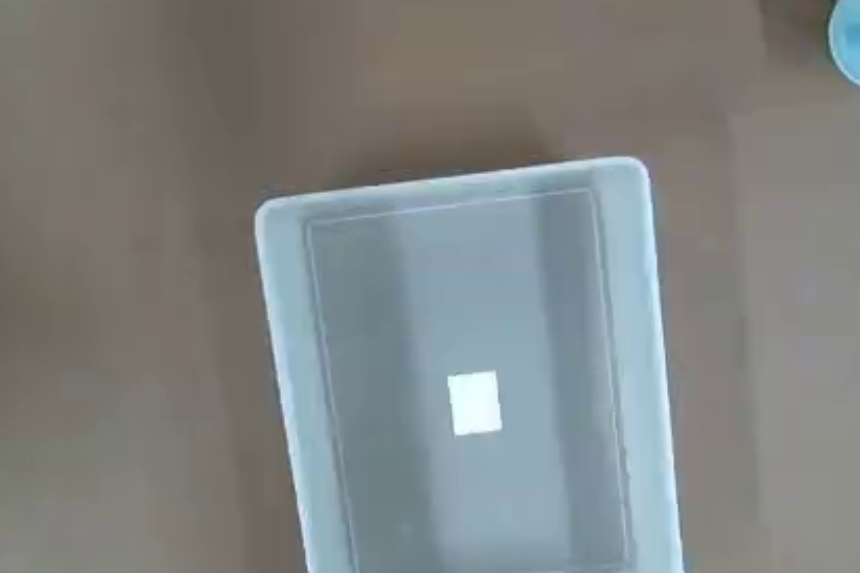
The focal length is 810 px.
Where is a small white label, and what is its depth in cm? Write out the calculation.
Location: (476, 406)
Edges: (471, 373), (478, 433)
Size in pixels = √((478 − 471)² + (433 − 373)²) = 60 px
Actual size ≈ 4.6 cm
Depth = focal length × actual size ÷ size in pixels = 810 × 4.6 ÷ 60 = 62.1 cm
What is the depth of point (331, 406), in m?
0.604
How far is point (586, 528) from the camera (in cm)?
61.4
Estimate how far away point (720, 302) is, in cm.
59.1
